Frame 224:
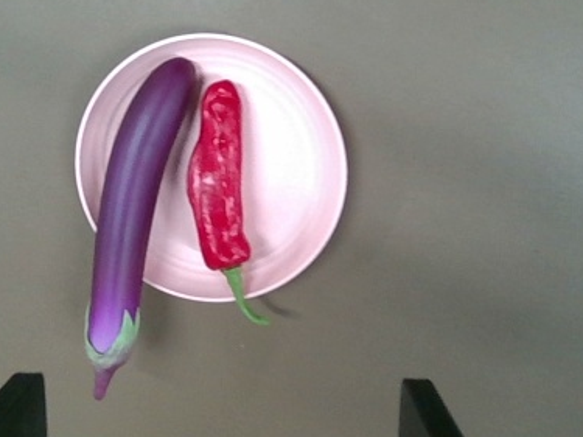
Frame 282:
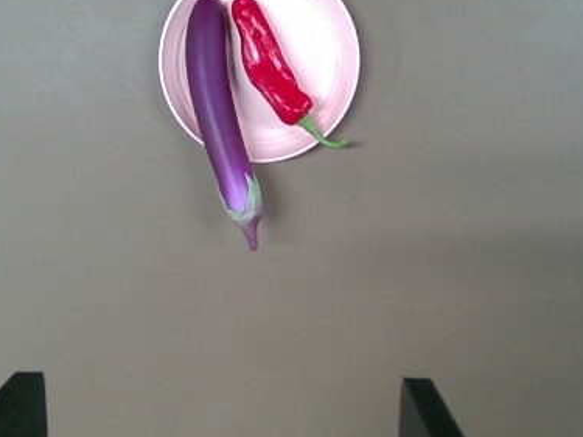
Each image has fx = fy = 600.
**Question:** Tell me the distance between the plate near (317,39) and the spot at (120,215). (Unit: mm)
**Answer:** 280 mm.

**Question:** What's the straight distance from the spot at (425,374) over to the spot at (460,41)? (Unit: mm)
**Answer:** 356 mm.

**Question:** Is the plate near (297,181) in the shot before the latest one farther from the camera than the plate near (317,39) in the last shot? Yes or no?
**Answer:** No.

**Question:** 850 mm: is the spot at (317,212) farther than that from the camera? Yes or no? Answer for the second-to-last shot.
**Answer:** No.

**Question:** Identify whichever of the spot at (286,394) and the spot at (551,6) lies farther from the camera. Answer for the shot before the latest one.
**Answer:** The spot at (286,394).

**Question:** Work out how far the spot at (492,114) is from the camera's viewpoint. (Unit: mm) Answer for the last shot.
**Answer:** 616 mm.

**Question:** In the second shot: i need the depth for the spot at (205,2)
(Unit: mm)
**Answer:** 569 mm.

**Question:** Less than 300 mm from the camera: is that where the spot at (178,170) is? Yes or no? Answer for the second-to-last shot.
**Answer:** No.

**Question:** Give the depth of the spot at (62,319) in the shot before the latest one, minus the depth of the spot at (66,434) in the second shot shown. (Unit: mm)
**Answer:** -202 mm.

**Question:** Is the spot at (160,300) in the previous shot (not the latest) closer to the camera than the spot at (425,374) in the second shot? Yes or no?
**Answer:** Yes.

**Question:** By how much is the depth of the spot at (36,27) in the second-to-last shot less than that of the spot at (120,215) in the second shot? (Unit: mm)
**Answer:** 213 mm.

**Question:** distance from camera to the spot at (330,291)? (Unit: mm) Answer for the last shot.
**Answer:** 660 mm.

